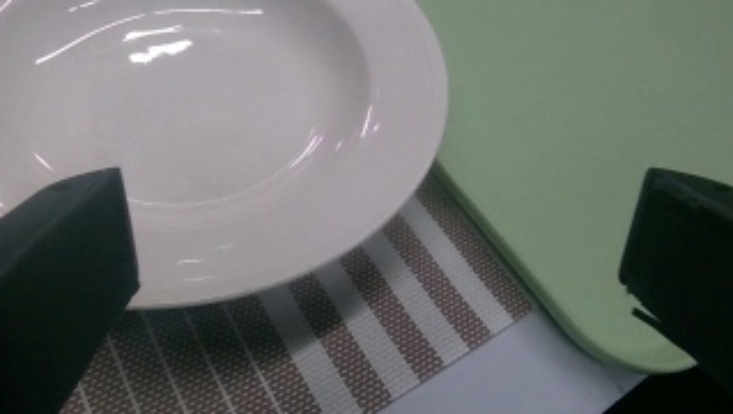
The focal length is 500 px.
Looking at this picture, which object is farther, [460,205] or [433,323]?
[460,205]

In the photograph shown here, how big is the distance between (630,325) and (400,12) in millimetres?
162

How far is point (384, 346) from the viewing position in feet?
0.571

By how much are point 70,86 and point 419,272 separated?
16.4cm

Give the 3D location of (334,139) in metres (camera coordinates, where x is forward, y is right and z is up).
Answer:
(0.203, -0.013, 0.027)

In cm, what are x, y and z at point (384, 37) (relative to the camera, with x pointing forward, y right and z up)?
(22.0, 0.8, 7.3)

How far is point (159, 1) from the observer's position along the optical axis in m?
0.236

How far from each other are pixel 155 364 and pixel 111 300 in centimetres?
9.0

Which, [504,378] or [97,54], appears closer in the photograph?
[504,378]

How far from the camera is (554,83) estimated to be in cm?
26.1

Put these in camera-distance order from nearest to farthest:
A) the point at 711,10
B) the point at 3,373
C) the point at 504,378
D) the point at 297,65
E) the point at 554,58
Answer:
the point at 3,373
the point at 504,378
the point at 297,65
the point at 554,58
the point at 711,10

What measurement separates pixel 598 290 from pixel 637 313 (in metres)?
0.016

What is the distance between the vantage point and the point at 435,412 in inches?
6.45

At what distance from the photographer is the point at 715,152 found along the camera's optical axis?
0.253 metres

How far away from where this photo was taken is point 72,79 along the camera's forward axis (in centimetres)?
20.8

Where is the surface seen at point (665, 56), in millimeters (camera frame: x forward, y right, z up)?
(289, 167, 84)

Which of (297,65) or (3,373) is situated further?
(297,65)

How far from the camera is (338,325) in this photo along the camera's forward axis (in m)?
0.176

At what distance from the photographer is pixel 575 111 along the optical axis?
0.253 metres

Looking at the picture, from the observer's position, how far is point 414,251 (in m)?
0.198

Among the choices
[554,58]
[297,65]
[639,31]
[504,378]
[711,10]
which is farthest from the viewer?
[711,10]

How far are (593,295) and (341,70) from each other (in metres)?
0.141

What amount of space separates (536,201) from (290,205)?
11.0 cm
